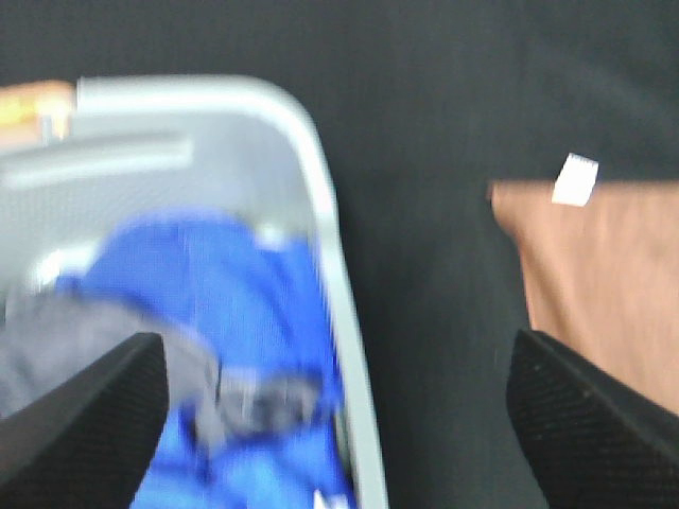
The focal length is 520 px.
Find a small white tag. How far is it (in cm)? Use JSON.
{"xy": [574, 185], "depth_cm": 45.3}
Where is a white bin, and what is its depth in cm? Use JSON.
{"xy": [229, 143], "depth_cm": 32.9}
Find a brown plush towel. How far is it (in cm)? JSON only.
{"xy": [599, 260], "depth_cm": 43.2}
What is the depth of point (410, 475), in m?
0.397
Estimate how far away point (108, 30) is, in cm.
50.0
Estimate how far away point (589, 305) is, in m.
0.420
